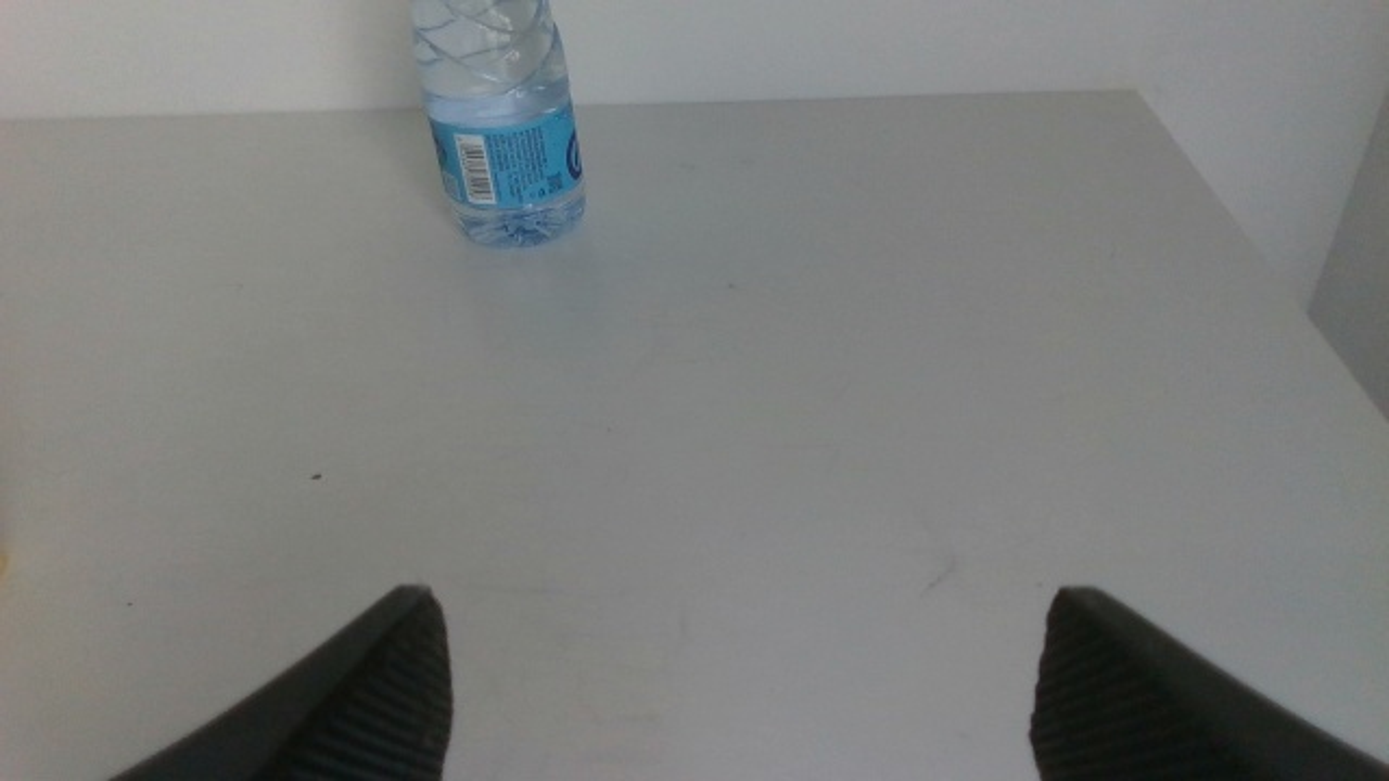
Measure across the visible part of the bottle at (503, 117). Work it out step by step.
Real size ≈ 6.2 cm
Edges: (432, 128), (572, 107)
Size in the image = √((572 − 432)² + (128 − 107)²) = 142 px
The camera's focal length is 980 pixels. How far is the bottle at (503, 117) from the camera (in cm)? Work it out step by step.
Depth = focal length × real size / size in the image = 980 × 6.2 / 142 = 42.8 cm
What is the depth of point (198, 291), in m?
0.45
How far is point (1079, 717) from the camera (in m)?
0.11
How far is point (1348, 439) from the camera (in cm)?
33.8
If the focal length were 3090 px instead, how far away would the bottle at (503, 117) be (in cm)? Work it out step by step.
Depth = focal length × real size / size in the image = 3090 × 6.2 / 142 = 134.9 cm
